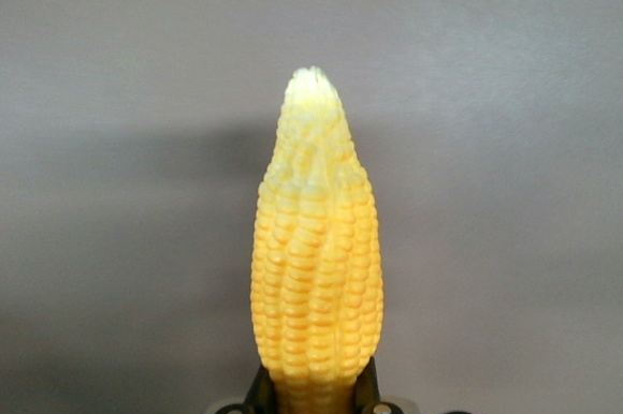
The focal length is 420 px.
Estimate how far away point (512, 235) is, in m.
0.248
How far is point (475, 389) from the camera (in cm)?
27.7
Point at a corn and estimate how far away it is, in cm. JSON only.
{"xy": [316, 276], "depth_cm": 12.4}
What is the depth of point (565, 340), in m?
0.264
